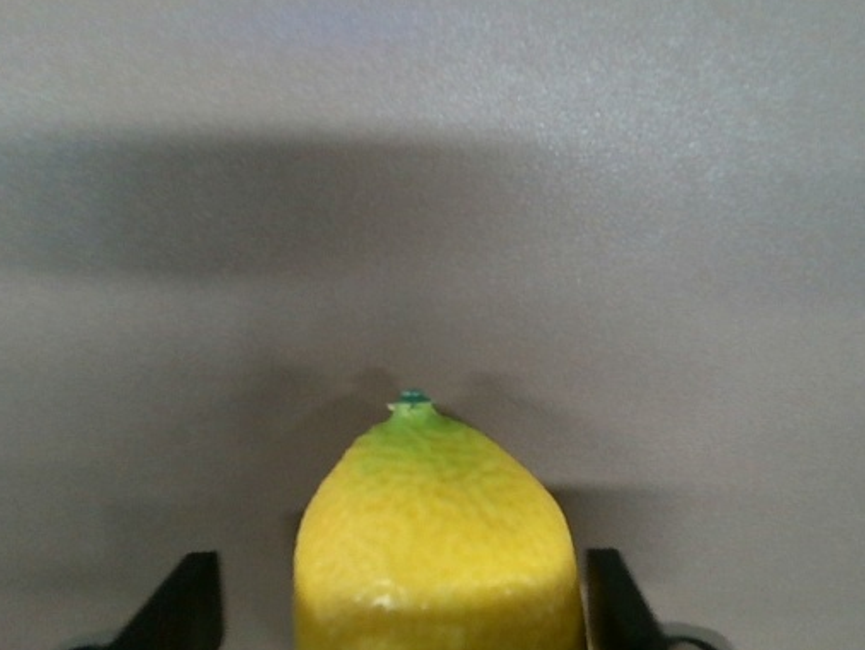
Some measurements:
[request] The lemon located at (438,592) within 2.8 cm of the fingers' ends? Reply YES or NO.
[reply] NO
